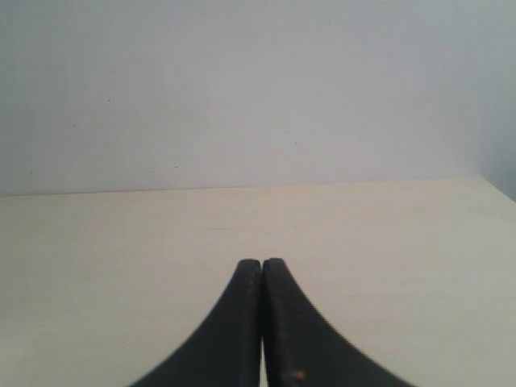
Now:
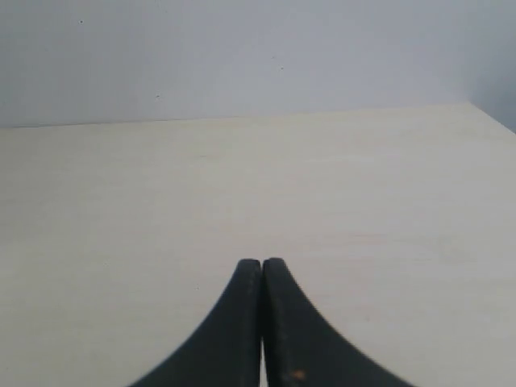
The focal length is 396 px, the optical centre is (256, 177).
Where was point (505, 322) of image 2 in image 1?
out of view
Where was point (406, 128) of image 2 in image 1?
[420, 201]
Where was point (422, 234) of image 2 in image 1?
[441, 320]
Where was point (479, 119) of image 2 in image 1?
[492, 193]
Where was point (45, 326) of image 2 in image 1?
out of view
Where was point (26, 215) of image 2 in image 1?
[46, 288]
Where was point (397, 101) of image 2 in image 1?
[409, 173]
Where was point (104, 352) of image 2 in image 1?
out of view
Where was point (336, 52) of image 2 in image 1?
[349, 127]
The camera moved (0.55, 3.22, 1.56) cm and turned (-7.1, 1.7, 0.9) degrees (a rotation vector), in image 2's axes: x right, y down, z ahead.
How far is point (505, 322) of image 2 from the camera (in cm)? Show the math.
In image 1: out of view, so can't triangulate
Estimated depth ~ 32.1 cm
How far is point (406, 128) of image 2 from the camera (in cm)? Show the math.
In image 1: (420, 201)
Lens distortion: small
Corrected for the turn = (420, 201) rotated by (7.1, -1.7, -0.9) degrees = (406, 149)
Parallax in y = 149 - 128 = 21 px
Pixels from centre = 149 - 177 = -28 px
Depth = (focal length * move down - pixels from centre * move ahead) / parallax = (396 * 3.22 - (-28) * 1.56) / 21 = (1275.12 - (-43.68)) / 21 = 1318.8 / 21 = 62.8 cm
